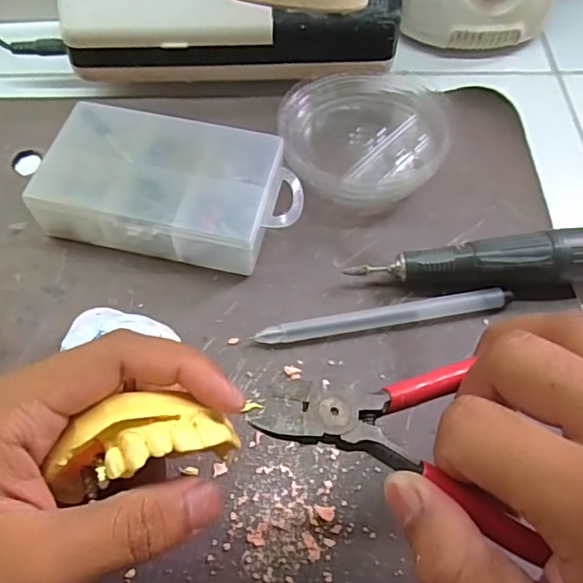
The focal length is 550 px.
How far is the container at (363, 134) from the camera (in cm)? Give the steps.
Opposite edges: (277, 132), (450, 132)
True span across the view ≈ 9.8 cm
Span in pixels = 450 - 277 = 173 px
Distance from the camera = focal length * true span / span in pixels = 550 * 9.8 / 173 = 31.2 cm
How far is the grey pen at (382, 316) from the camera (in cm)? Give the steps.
Opposite edges: (252, 338), (513, 296)
True span across the view ≈ 12.9 cm
Span in pixels = sqrt((513 - 252)^2 + (338 - 296)^2) = 264 px
Distance from the camera = focal length * true span / span in pixels = 550 * 12.9 / 264 = 26.9 cm
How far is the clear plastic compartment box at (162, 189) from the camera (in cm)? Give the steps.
Opposite edges: (41, 162), (300, 215)
True span across the view ≈ 14.0 cm
Span in pixels = sqrt((300 - 41)^2 + (215 - 162)^2) = 264 px
Distance from the camera = focal length * true span / span in pixels = 550 * 14.0 / 264 = 29.2 cm
